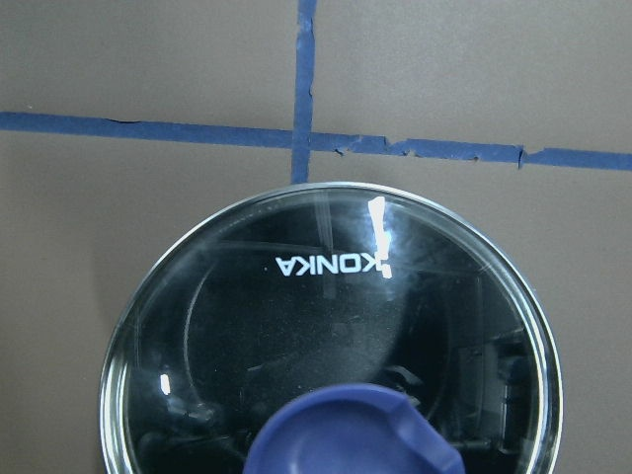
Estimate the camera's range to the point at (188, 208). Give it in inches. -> 10.0 inches
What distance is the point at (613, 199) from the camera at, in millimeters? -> 272 millimeters
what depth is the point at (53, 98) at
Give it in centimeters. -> 24.5 centimeters
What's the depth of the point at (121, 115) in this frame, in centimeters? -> 24.8 centimeters
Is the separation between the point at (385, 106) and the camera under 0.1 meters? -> no
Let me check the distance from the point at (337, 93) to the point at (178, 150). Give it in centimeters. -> 9.3 centimeters
